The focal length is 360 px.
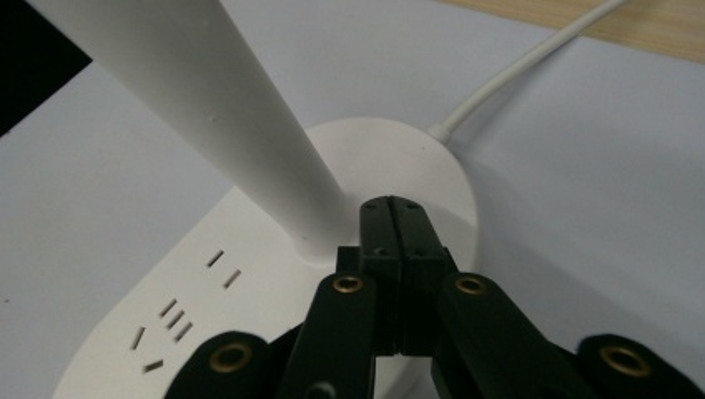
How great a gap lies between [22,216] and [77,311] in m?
0.111

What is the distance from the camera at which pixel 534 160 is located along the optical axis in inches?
5.83

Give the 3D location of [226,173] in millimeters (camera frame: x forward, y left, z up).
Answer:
(84, 29, 6)

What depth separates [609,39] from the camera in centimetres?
18.7

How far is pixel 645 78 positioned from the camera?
0.149 metres

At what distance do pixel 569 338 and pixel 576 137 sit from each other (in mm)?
80

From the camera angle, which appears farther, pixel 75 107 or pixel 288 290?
pixel 75 107

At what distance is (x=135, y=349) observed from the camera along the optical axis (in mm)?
130

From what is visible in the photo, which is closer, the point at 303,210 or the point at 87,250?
the point at 303,210

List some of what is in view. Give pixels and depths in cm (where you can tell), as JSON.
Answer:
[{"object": "stem", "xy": [225, 107], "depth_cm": 6.8}, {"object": "white cable", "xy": [511, 73]}]

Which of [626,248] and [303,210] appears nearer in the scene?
[303,210]

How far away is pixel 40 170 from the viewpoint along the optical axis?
0.270 metres

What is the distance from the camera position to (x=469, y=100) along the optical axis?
0.159 m

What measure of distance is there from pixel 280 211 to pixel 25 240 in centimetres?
23.6

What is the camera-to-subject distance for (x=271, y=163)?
0.273 feet

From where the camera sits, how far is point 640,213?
4.95 inches

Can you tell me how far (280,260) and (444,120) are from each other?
0.092 m

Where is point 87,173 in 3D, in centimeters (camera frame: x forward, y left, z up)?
(24.8, 18.3, 1.8)
